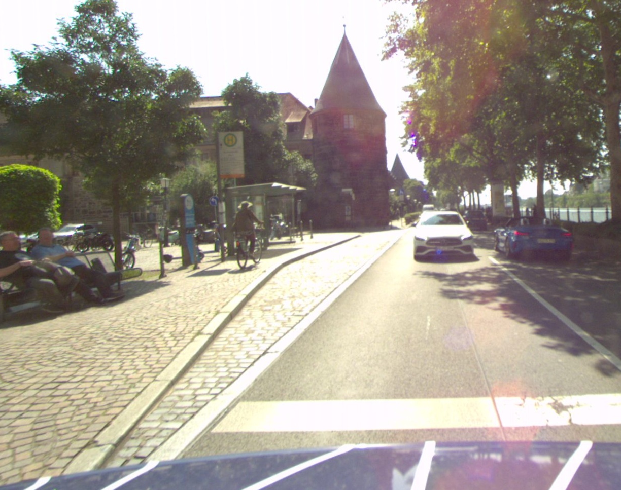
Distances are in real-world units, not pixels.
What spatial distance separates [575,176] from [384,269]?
26.2m

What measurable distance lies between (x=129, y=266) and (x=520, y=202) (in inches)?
1105

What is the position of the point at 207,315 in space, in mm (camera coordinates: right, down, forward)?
(-1385, 1016, 7548)

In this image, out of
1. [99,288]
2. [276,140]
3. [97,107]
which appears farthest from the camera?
[276,140]

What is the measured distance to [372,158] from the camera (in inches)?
1793

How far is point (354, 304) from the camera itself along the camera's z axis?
834 centimetres

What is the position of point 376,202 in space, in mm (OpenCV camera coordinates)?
(6927, -4208, 45995)

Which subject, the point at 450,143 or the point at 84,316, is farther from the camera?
the point at 450,143

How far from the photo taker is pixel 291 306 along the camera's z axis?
8.32 metres

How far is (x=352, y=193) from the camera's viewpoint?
149ft

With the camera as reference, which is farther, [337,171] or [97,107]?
[337,171]

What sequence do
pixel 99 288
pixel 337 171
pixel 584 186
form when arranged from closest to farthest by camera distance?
pixel 99 288, pixel 584 186, pixel 337 171

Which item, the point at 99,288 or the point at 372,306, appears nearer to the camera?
the point at 372,306

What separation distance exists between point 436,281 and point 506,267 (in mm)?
2779

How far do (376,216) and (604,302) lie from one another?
128ft

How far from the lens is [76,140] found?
36.3 feet

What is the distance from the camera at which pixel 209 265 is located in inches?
609

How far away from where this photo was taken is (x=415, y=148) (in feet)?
147

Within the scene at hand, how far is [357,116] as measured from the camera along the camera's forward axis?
148 feet

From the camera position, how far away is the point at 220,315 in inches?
294

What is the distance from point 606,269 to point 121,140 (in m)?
13.6

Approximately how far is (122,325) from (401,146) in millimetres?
42466

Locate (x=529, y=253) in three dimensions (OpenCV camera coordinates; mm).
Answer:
(5731, 261, 11149)
